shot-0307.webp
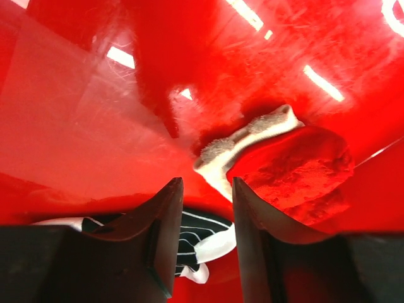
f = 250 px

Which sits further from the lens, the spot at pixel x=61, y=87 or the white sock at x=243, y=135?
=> white sock at x=243, y=135
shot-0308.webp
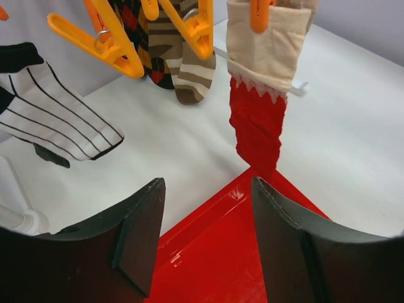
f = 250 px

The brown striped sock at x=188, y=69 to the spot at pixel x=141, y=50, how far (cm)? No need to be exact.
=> 11
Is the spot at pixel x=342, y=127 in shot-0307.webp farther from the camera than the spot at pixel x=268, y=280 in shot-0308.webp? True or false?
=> true
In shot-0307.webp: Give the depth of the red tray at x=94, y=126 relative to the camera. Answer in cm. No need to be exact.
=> 14
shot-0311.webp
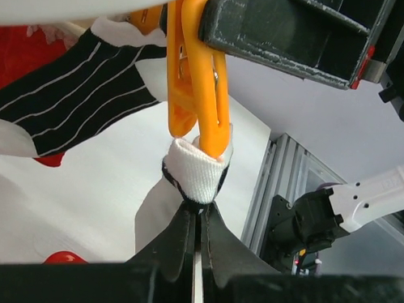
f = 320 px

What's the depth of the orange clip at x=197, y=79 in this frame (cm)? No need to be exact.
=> 11
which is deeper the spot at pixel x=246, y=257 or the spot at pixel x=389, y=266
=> spot at pixel x=389, y=266
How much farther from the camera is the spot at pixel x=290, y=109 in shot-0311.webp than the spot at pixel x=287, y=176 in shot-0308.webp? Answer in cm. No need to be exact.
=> 28
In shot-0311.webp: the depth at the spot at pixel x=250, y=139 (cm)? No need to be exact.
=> 74
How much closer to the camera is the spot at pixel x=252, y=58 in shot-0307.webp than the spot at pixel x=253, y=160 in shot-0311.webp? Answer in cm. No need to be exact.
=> 58
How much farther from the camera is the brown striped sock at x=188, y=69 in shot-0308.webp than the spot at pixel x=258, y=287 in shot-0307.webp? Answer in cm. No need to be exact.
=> 47
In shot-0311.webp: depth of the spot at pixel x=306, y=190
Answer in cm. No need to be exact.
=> 75
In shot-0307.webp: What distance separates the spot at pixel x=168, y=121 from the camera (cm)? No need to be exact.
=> 15
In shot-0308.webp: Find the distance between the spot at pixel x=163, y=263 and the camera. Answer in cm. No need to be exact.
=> 40
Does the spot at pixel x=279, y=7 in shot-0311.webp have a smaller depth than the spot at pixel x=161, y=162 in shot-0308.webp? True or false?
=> true
